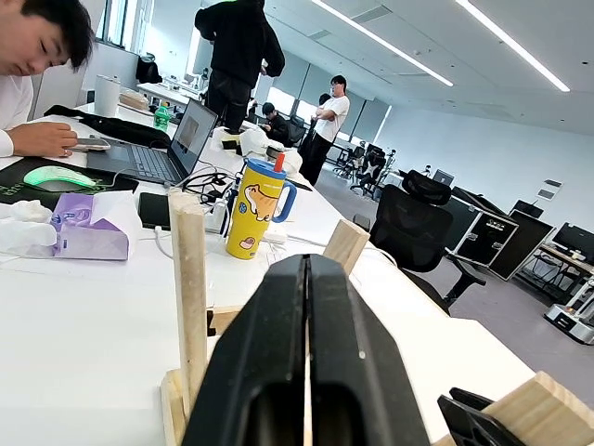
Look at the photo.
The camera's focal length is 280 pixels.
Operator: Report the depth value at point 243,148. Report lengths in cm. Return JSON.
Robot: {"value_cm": 162.7}
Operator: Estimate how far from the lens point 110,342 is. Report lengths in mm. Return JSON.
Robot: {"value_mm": 340}
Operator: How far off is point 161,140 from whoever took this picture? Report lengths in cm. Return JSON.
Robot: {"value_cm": 114.1}
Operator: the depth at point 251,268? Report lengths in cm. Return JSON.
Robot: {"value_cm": 60.4}
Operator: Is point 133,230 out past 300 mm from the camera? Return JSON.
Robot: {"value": true}
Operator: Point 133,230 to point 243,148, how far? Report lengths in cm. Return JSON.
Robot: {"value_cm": 126.0}
